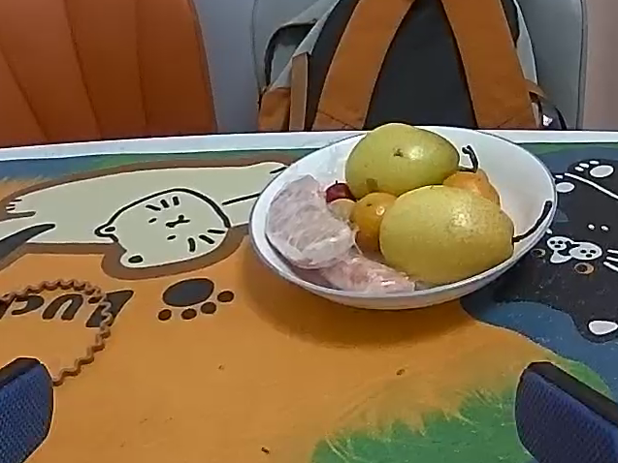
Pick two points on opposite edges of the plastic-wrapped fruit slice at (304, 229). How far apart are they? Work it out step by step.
Physical size ≈ 4.2 cm
Edges: (276, 250), (330, 211)
Size in the image = √((330 − 276)² + (250 − 211)²) = 67 px
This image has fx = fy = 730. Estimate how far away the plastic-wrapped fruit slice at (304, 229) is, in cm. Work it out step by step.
Distance = focal length × physical size / size in the image = 730 × 4.2 / 67 = 45.8 cm
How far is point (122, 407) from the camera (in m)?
0.42
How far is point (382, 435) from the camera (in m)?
0.36
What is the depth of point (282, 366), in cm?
42.5
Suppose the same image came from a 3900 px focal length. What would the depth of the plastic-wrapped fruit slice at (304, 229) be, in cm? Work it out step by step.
Distance = focal length × physical size / size in the image = 3900 × 4.2 / 67 = 244.5 cm
